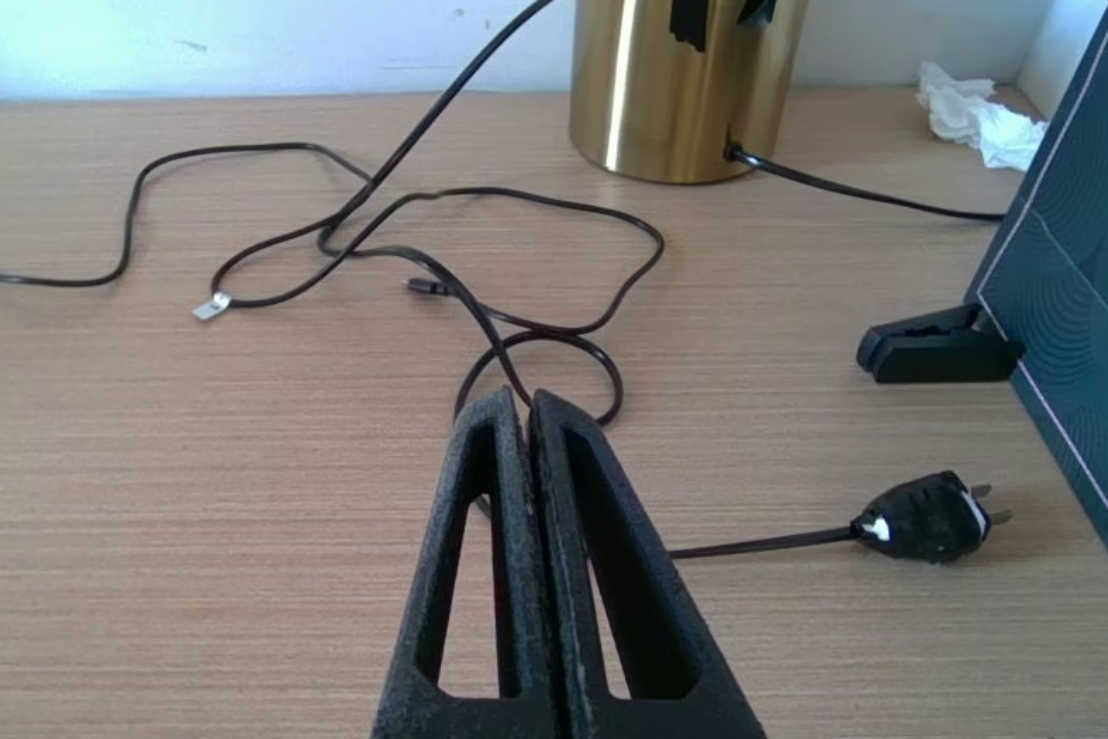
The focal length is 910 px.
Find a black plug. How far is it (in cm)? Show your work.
Location: (928, 522)
Opposite edges: (870, 548), (985, 496)
Span in pixels = √((985 - 870)² + (548 - 496)²) = 126 px
Real span ≈ 4.7 cm
Distance from the camera = focal length × real span / span in pixels = 910 × 4.7 / 126 = 33.9 cm
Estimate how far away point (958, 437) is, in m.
0.371
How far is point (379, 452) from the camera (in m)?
0.367
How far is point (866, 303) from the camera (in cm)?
42.6
